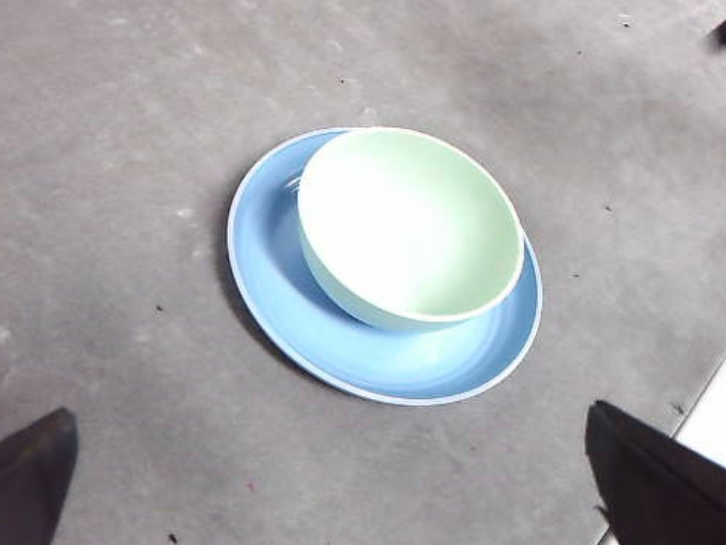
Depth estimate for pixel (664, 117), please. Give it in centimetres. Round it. 63 cm
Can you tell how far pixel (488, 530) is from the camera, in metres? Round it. 0.37 m
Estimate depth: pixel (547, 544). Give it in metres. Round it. 0.38 m
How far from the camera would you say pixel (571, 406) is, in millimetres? 433 mm
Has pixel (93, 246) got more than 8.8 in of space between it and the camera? yes
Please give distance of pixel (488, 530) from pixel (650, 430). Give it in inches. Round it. 11 in
